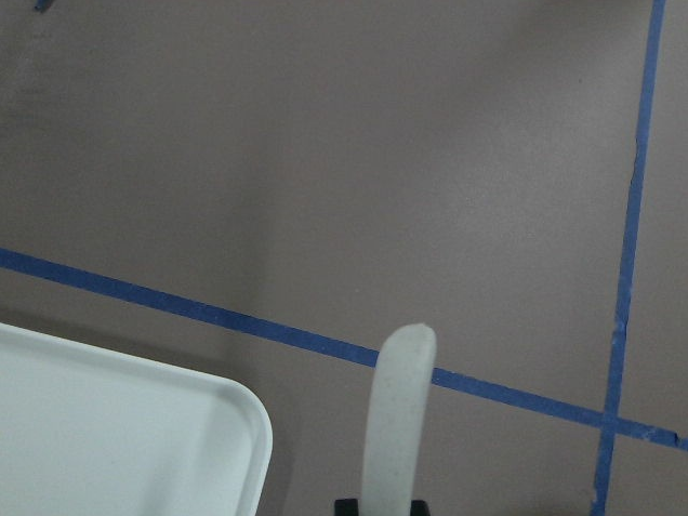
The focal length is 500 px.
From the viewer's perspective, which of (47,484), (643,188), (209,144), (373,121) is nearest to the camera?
(47,484)

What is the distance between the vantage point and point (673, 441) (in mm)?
313

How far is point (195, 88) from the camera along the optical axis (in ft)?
1.01

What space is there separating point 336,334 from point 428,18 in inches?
8.79

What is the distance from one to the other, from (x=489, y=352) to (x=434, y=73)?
0.609ft

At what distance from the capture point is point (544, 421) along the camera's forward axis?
30.2 cm

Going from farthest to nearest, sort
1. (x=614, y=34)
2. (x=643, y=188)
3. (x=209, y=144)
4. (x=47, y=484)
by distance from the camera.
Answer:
(x=614, y=34) → (x=643, y=188) → (x=209, y=144) → (x=47, y=484)

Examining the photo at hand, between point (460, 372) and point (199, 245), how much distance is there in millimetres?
170

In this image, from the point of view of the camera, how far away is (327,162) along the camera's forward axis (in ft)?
1.02

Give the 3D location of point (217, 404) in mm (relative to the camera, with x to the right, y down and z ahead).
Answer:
(-68, 79, 272)

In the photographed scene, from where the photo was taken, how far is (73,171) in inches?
11.23

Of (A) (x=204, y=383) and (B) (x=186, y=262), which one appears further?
(B) (x=186, y=262)

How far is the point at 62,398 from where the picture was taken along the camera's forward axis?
0.26 meters

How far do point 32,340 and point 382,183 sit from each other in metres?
0.21

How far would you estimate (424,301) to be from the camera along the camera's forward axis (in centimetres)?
30.4

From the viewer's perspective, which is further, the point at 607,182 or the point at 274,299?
the point at 607,182

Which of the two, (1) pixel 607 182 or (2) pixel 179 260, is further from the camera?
(1) pixel 607 182

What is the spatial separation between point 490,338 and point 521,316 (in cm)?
2.5

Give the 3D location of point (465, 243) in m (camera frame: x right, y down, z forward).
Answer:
(0.076, -0.009, 0.316)

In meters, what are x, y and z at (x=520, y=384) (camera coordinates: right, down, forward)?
(0.107, 0.077, 0.304)

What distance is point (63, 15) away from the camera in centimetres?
30.2

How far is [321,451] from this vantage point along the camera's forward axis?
0.28 meters

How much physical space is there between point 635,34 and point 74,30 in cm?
38.6
